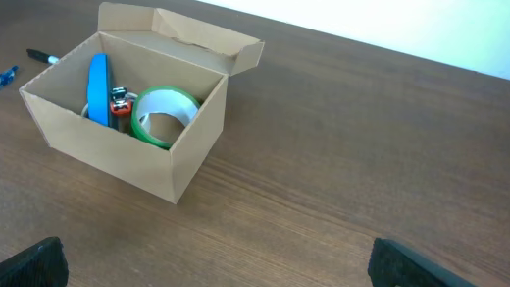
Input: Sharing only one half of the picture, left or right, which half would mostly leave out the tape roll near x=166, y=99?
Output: right
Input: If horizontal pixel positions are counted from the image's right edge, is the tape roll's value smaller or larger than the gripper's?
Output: larger
